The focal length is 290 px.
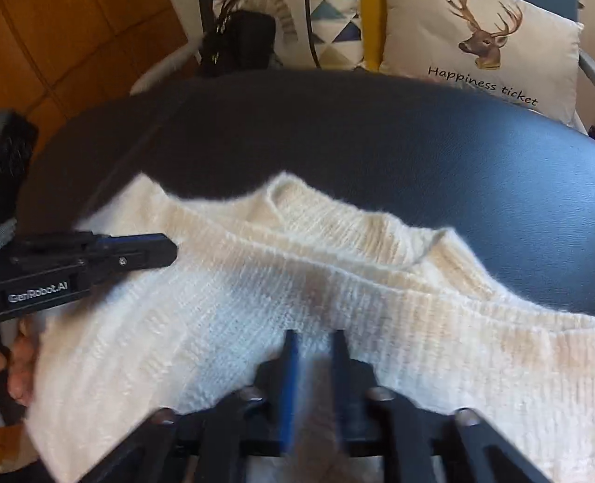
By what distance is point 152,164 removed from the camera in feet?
0.901

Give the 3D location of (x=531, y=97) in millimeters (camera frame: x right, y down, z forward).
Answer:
(523, -344, 431)

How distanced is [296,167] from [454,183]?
121 millimetres

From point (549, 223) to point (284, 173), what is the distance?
20.8 cm

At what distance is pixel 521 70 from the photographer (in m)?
0.405

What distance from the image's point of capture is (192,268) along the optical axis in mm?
181

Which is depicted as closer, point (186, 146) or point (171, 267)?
point (171, 267)

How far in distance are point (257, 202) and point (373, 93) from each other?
0.181 metres

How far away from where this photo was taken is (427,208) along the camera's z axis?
0.585 ft

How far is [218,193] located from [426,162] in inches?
6.46

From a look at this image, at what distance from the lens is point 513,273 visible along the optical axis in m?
0.139

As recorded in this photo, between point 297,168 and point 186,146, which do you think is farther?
point 186,146

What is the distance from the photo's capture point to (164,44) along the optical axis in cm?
106.2

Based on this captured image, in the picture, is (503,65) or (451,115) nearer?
(451,115)

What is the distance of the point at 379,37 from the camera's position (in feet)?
1.919

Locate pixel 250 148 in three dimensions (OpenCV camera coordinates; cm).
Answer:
(-4.2, -8.4, 24.7)

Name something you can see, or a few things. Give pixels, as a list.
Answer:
- cushions (484, 36)

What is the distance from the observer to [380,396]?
74 millimetres
